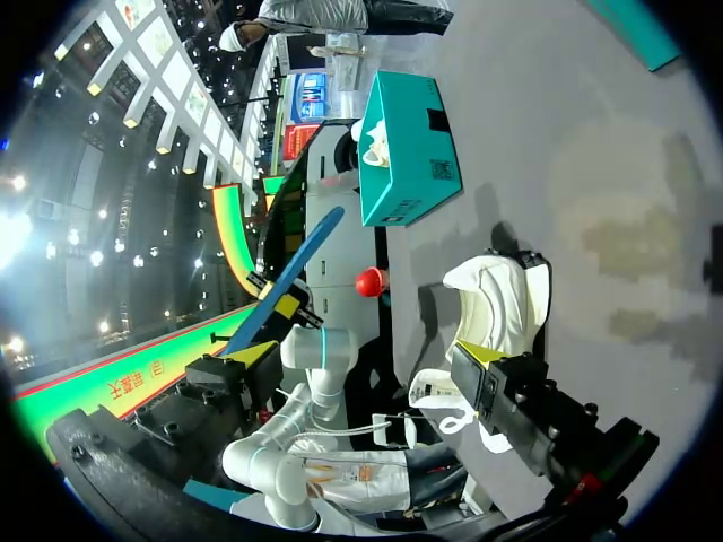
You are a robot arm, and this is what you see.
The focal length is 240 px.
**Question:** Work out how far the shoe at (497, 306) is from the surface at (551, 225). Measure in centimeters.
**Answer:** about 12.2 centimeters

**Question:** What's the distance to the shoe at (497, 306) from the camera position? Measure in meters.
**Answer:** about 0.221 meters

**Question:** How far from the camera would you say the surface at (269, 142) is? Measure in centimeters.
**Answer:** about 681.7 centimeters

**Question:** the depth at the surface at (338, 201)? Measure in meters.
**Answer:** about 2.701 meters

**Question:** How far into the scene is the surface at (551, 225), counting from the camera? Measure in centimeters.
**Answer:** about 21.7 centimeters

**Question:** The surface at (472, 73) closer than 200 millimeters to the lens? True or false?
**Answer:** false

